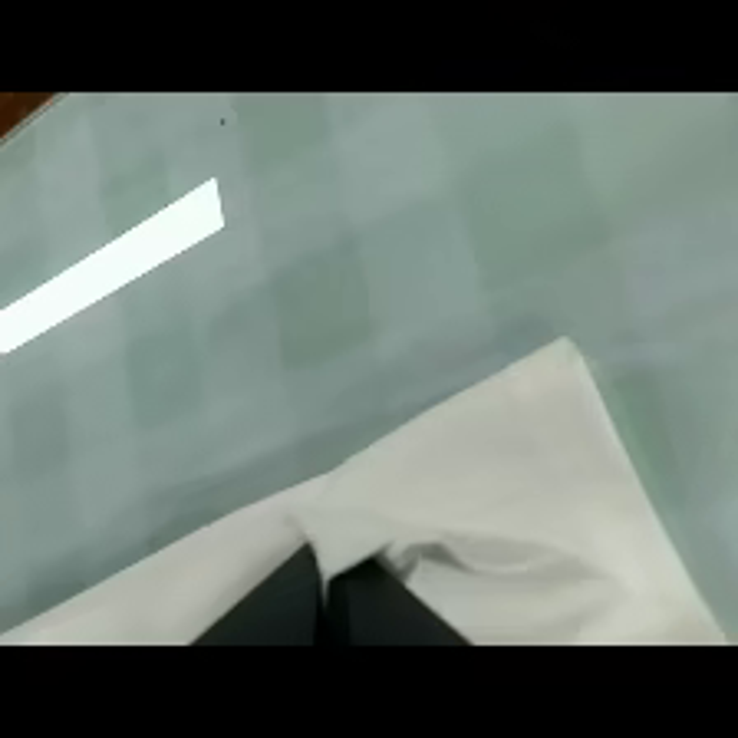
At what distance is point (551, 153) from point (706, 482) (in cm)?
10.6

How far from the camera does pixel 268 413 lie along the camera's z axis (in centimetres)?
27.4

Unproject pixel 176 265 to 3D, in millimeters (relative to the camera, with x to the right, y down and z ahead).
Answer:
(-59, -60, 309)

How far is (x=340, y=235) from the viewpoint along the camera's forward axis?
0.266 m

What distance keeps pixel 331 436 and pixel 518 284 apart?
0.260 ft

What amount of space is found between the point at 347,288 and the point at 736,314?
120 mm

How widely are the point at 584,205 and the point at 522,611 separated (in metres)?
0.117

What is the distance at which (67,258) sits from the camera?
0.347m

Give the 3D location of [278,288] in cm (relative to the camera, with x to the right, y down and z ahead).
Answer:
(-1.5, -4.6, 27.9)

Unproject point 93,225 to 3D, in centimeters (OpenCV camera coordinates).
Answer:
(-10.2, -8.4, 34.0)

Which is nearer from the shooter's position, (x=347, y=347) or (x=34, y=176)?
(x=347, y=347)

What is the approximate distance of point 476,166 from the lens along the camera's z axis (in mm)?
241

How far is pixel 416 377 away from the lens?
0.243 metres

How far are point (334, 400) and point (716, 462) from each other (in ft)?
0.387

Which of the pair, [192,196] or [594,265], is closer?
[594,265]

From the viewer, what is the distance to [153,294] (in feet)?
1.030

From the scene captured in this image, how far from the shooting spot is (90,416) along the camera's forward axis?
32.5 centimetres

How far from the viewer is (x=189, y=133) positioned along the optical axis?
12.39 inches

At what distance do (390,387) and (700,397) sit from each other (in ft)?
0.300

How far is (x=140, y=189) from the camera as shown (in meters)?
0.327

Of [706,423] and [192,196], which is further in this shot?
[192,196]
